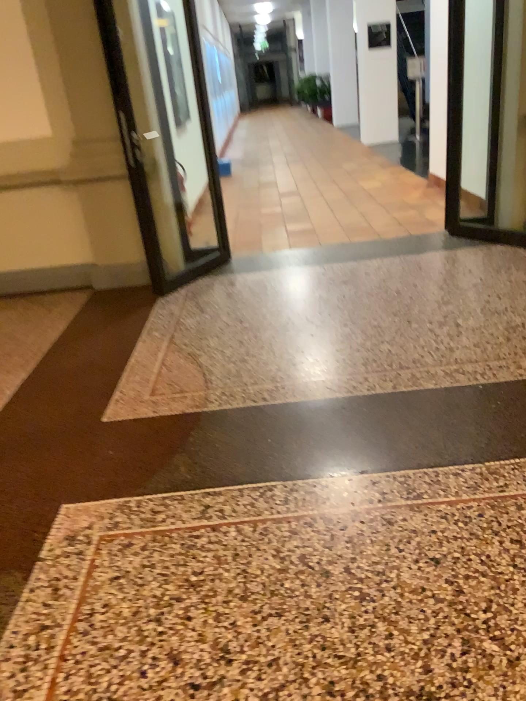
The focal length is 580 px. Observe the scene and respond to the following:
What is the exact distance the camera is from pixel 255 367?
287cm

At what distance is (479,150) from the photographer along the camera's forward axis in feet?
15.1

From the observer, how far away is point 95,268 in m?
4.42

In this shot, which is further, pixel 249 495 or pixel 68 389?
pixel 68 389

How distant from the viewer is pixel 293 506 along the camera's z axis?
1.91 m

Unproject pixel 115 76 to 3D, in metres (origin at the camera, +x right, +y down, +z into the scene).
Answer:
(-0.99, -1.80, 3.92)

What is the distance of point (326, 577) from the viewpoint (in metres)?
1.63

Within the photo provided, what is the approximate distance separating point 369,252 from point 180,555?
309 centimetres

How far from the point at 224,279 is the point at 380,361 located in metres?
1.70

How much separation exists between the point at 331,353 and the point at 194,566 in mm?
1451

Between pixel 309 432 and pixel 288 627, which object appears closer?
pixel 288 627

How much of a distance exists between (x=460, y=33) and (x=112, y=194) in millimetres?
2730

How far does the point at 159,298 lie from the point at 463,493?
2.60 metres

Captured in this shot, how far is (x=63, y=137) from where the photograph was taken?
13.5 ft

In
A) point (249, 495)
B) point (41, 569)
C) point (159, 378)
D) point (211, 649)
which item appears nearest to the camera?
point (211, 649)

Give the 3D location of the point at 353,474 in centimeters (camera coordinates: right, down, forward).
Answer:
(32, 46, 203)

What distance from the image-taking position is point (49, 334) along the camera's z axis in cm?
360

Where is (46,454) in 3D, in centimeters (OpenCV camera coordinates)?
(-87, 45, 235)

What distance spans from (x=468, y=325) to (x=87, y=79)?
296 cm

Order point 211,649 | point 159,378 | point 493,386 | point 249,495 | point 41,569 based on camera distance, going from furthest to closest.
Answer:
point 159,378, point 493,386, point 249,495, point 41,569, point 211,649

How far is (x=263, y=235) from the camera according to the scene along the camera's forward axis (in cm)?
499

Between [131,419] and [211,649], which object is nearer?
[211,649]

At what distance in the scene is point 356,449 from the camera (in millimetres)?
2154
